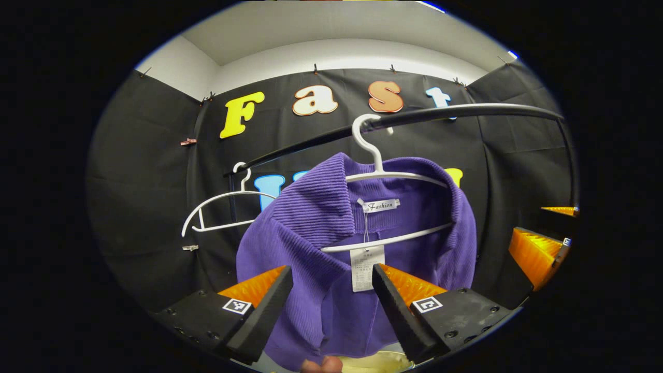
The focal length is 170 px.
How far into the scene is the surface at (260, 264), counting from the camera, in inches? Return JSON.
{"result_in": 6.5}

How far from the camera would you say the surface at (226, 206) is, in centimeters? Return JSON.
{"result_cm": 76.3}

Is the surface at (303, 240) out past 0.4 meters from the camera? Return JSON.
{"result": false}

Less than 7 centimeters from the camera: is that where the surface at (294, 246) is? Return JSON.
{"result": false}

